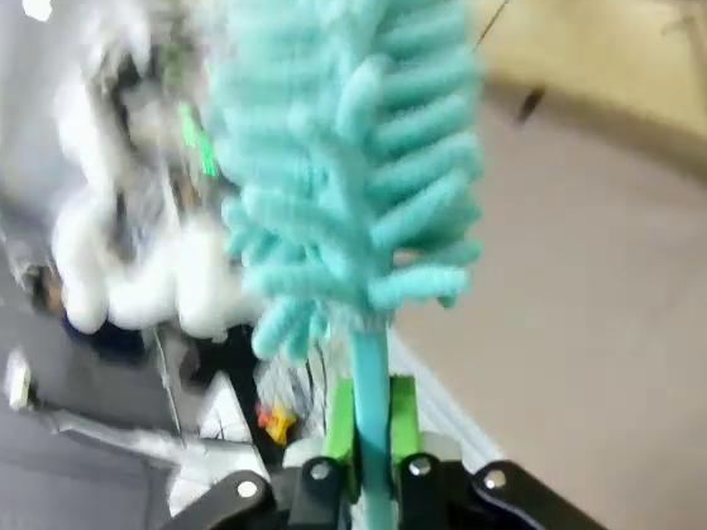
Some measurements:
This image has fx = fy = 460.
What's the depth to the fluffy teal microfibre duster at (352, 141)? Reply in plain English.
The camera is separated from the fluffy teal microfibre duster at (352, 141) by 9.7 cm.
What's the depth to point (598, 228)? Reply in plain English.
The camera is separated from point (598, 228) by 55.7 cm.
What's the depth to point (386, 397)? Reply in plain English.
The camera is separated from point (386, 397) by 11.9 cm.
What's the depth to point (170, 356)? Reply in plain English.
The camera is separated from point (170, 356) by 429.9 cm.
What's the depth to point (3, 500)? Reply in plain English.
The camera is separated from point (3, 500) by 233.7 cm.
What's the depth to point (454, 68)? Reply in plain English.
The camera is separated from point (454, 68) by 9.7 cm.
